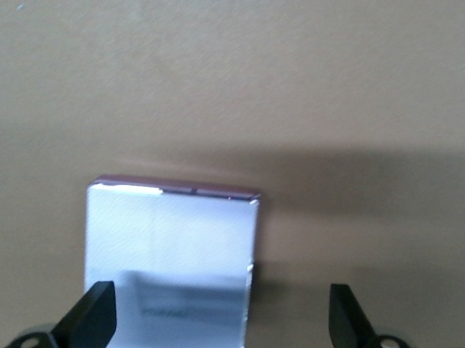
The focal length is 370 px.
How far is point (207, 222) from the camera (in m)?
0.158
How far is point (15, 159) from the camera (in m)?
0.175
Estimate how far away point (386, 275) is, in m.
0.174
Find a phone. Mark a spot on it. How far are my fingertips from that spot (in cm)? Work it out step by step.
Where the fingertips would meet: pixel (226, 292), depth ≈ 16.4 cm
Phone: pixel (171, 240), depth ≈ 16.0 cm
Ahead = object depth - fingertip depth = 16.0 - 16.4 = -0.4 cm
Right of the fingertips ≈ -2.4 cm
Down from the fingertips ≈ -2.4 cm
Total distance = √(ahead² + right² + down²) = √((-0.4)² + (-2.4)² + (-2.4)²) = 3.4 cm
